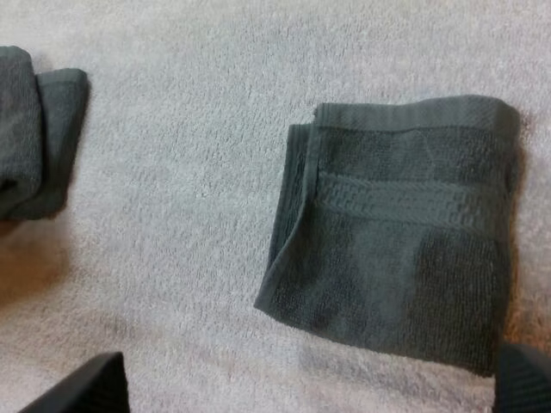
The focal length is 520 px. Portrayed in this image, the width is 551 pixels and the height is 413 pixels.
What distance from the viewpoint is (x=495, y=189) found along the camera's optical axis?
301 millimetres

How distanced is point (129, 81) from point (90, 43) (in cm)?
7.4

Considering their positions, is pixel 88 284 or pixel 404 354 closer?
pixel 404 354

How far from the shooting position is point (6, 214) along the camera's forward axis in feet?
1.58

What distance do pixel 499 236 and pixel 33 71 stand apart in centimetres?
43.6

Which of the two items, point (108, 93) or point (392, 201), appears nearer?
point (392, 201)

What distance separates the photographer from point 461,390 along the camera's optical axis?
1.002 feet

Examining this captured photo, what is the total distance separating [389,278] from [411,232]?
0.100ft

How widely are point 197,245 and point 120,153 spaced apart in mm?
125

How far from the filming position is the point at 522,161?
1.036 feet

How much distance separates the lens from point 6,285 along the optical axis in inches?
19.57

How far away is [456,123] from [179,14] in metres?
0.28

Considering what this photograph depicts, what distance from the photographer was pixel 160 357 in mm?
403

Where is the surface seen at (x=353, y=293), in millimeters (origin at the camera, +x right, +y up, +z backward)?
(44, -49, -324)

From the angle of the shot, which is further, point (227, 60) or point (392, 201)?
point (227, 60)

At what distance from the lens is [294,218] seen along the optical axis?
35.7cm

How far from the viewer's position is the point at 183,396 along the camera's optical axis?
0.39 meters

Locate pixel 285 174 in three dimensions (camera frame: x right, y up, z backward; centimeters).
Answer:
(0.3, 2.9, -36.9)

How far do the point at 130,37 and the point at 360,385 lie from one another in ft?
1.21

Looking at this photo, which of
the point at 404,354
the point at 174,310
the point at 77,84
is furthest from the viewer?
the point at 77,84

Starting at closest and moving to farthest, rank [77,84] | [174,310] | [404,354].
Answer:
[404,354] < [174,310] < [77,84]

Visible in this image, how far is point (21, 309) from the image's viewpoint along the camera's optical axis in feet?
1.58

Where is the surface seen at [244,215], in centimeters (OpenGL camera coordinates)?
(-2.8, -0.1, -39.6)
